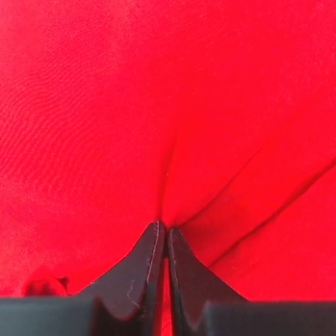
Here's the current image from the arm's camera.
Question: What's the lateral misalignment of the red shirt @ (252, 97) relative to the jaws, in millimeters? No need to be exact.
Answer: 29mm right to line up with the red shirt @ (252, 97).

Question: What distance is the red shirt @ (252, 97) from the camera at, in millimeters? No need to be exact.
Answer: Approximately 123mm.

